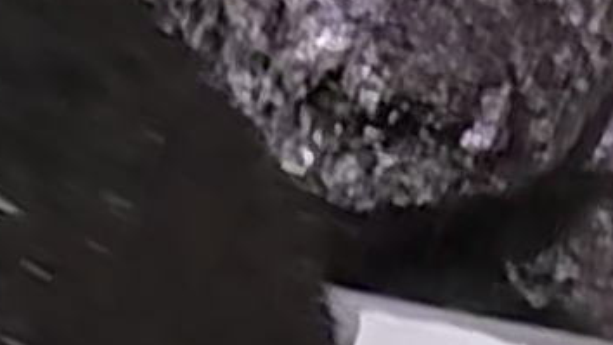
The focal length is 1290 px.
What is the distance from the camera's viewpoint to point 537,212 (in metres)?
0.57

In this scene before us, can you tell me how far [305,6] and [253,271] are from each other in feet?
0.97

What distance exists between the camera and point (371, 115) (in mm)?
590

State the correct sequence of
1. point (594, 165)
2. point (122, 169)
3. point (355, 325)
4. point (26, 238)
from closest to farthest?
1. point (26, 238)
2. point (122, 169)
3. point (355, 325)
4. point (594, 165)

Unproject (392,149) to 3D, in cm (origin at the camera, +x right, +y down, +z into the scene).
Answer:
(3.9, -1.0, 58.2)

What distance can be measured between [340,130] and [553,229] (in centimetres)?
10.7

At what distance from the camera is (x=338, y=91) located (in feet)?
1.96

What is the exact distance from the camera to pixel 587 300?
1.843ft

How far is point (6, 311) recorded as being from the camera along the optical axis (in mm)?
274

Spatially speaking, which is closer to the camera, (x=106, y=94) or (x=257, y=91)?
(x=106, y=94)

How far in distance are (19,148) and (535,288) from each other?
1.077 ft

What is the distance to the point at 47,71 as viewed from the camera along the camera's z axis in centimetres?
30.4

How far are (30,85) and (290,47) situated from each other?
32.7 cm

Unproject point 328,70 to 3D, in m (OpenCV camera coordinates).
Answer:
(0.010, -0.048, 0.604)

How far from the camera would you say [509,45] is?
600 millimetres

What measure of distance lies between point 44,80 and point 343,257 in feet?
0.90

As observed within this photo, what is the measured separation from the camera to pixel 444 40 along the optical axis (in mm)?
598

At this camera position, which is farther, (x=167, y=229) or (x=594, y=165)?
(x=594, y=165)

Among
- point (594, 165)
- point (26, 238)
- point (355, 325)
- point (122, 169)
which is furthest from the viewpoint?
point (594, 165)

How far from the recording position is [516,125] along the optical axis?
57.7 cm

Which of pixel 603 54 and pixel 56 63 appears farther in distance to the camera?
pixel 603 54

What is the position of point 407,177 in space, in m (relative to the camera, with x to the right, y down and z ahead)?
(0.045, 0.002, 0.573)

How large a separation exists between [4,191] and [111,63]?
53mm
